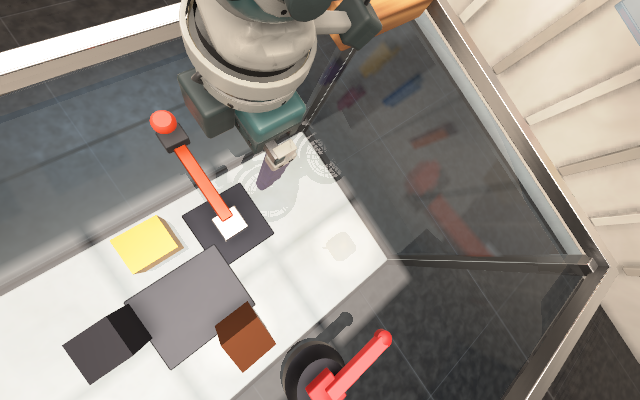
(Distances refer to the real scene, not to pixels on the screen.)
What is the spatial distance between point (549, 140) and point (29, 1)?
257.5 centimetres

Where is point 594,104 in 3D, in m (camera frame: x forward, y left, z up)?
(1.343, -1.331, 0.463)

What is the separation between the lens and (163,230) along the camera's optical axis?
12.65 inches

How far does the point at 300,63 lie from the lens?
15.4 cm

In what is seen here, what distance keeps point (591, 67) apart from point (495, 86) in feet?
3.96

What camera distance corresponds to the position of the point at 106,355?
0.29m

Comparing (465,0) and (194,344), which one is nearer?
(194,344)

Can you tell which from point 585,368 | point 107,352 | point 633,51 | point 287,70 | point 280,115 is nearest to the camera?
point 287,70

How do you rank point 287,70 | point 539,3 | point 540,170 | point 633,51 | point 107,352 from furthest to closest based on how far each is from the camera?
point 539,3 > point 633,51 > point 540,170 > point 107,352 > point 287,70

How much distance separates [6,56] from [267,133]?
0.37 m

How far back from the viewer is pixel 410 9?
0.52 metres

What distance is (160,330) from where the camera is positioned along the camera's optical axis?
0.33 metres

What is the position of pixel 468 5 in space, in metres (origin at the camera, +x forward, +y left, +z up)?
(1.533, -0.822, 1.077)

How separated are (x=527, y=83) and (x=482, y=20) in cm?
42.4

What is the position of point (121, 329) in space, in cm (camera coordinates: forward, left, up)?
(29.6, 21.2, -13.8)

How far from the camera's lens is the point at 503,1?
140.4 centimetres

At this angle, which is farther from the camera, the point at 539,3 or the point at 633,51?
the point at 539,3

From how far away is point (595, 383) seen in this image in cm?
171.1

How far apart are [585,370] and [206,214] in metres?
2.46

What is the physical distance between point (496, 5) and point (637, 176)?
3.622 feet

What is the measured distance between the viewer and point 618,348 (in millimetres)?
1833

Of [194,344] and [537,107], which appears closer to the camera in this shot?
[194,344]

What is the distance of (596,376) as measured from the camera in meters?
1.72
